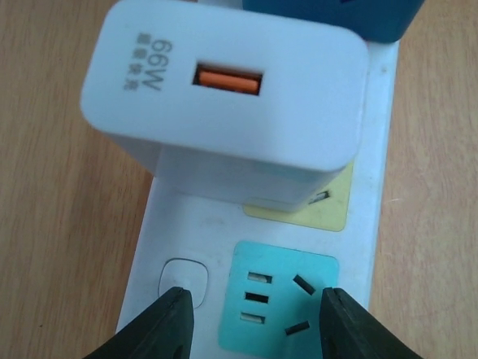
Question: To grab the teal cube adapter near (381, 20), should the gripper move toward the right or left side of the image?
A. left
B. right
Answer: B

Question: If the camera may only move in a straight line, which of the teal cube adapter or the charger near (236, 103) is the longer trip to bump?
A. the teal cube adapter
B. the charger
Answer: A

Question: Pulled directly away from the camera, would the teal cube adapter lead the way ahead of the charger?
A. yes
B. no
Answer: A

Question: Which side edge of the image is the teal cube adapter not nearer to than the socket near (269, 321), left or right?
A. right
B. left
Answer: B

